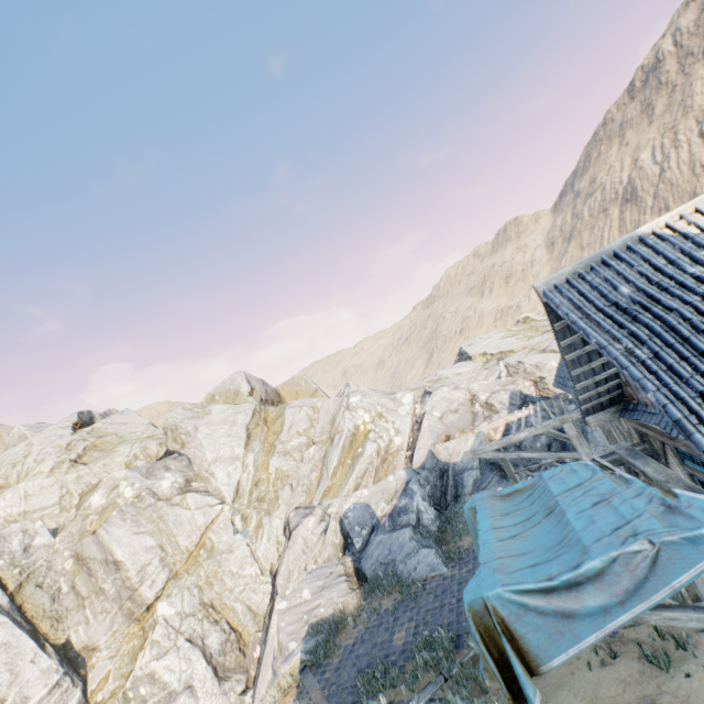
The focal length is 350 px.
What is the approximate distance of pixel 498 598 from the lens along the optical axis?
4.51 meters

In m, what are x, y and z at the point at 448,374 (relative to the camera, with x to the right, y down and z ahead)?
(7.79, 1.83, 28.50)

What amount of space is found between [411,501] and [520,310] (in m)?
70.1

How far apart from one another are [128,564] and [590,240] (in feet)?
263

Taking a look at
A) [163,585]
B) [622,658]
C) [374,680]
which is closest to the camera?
[622,658]

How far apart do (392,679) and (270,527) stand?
1319 cm

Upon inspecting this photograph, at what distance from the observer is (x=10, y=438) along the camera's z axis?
30.6m

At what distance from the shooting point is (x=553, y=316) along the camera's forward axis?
238 inches

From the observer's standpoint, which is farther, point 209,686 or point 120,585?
point 120,585

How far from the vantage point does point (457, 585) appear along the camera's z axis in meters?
10.3

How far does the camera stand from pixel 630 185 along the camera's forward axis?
197ft

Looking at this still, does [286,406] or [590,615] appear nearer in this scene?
[590,615]

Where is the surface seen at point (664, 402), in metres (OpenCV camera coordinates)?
(3.52, 0.56, 3.96)

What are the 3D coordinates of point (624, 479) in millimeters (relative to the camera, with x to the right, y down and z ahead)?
(4287, 2001, 5543)

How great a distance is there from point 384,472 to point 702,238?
16624 mm

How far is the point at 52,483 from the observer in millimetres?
21656

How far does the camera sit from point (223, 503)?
20578 mm

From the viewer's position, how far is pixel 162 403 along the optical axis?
7781 cm

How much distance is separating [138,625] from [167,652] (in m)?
2.46

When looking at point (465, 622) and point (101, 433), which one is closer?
point (465, 622)

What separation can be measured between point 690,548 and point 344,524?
14412 mm

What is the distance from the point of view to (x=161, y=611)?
17.7 metres

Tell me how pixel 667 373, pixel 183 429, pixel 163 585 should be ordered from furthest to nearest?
pixel 183 429 > pixel 163 585 > pixel 667 373
